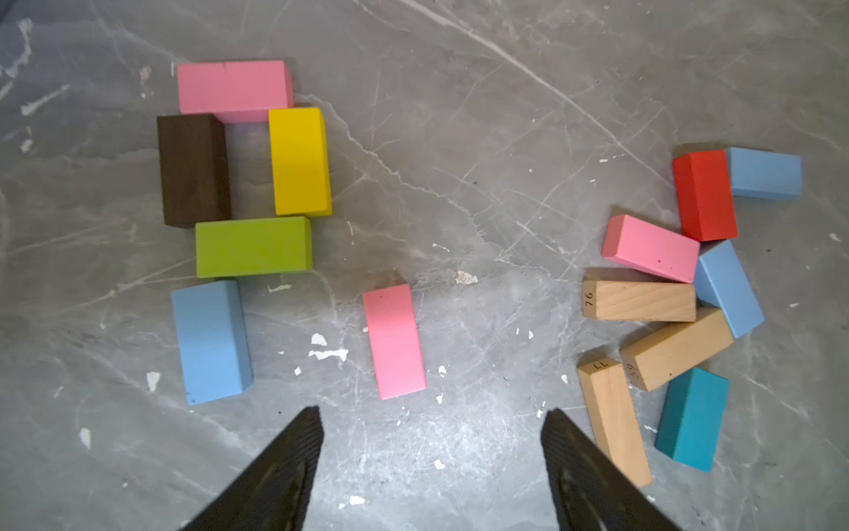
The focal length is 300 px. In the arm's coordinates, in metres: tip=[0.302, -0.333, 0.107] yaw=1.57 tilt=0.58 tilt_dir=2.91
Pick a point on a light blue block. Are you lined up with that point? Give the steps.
Light blue block: at (211, 340)
Where the gripper would land: (406, 360)
Gap right in the image ≈ -0.109 m
Gap up in the image ≈ 0.014 m
Image right, in the arm's axes = (cos(yaw), sin(yaw)) = (cos(1.57), sin(1.57)) = (0.001, 1.000)
Image up, in the arm's axes = (-sin(yaw), cos(yaw)) = (-1.000, 0.001)
Move = gap right × image right + gap up × image up = -0.109 × (0.001, 1.000) + 0.014 × (-1.000, 0.001) = (-0.014, -0.109) m
Goal = tip + move = (0.302, -0.333) + (-0.014, -0.109) = (0.288, -0.442) m
Distance to move = √((-0.014)² + (-0.109)²) = 0.110 m
Lined up (within 0.02 m)? 0.110 ≥ 0.02, so no
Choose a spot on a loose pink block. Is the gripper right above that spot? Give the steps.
Loose pink block: at (395, 340)
Where the gripper would land: (406, 360)
Gap right in the image ≈ -0.007 m
Gap up in the image ≈ 0.012 m
Image right, in the arm's axes = (cos(yaw), sin(yaw)) = (cos(1.57), sin(1.57)) = (0.001, 1.000)
Image up, in the arm's axes = (-sin(yaw), cos(yaw)) = (-1.000, 0.001)
Move = gap right × image right + gap up × image up = -0.007 × (0.001, 1.000) + 0.012 × (-1.000, 0.001) = (-0.012, -0.007) m
Goal = tip + move = (0.302, -0.333) + (-0.012, -0.007) = (0.290, -0.340) m
Distance to move = √((-0.012)² + (-0.007)²) = 0.014 m
Lined up (within 0.02 m)? 0.014 < 0.02, so yes
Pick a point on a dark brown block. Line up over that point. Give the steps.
Dark brown block: at (193, 169)
Where the gripper would land: (406, 360)
Gap right in the image ≈ -0.123 m
Gap up in the image ≈ 0.104 m
Image right, in the arm's axes = (cos(yaw), sin(yaw)) = (cos(1.57), sin(1.57)) = (0.001, 1.000)
Image up, in the arm's axes = (-sin(yaw), cos(yaw)) = (-1.000, 0.001)
Move = gap right × image right + gap up × image up = -0.123 × (0.001, 1.000) + 0.104 × (-1.000, 0.001) = (-0.104, -0.123) m
Goal = tip + move = (0.302, -0.333) + (-0.104, -0.123) = (0.198, -0.456) m
Distance to move = √((-0.104)² + (-0.123)²) = 0.161 m
Already lined up (within 0.02 m)? 0.161 ≥ 0.02, so no
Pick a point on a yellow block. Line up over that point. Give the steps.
Yellow block: at (301, 160)
Where the gripper would land: (406, 360)
Gap right in the image ≈ -0.063 m
Gap up in the image ≈ 0.111 m
Image right, in the arm's axes = (cos(yaw), sin(yaw)) = (cos(1.57), sin(1.57)) = (0.001, 1.000)
Image up, in the arm's axes = (-sin(yaw), cos(yaw)) = (-1.000, 0.001)
Move = gap right × image right + gap up × image up = -0.063 × (0.001, 1.000) + 0.111 × (-1.000, 0.001) = (-0.111, -0.063) m
Goal = tip + move = (0.302, -0.333) + (-0.111, -0.063) = (0.191, -0.396) m
Distance to move = √((-0.111)² + (-0.063)²) = 0.128 m
Already lined up (within 0.02 m)? 0.128 ≥ 0.02, so no
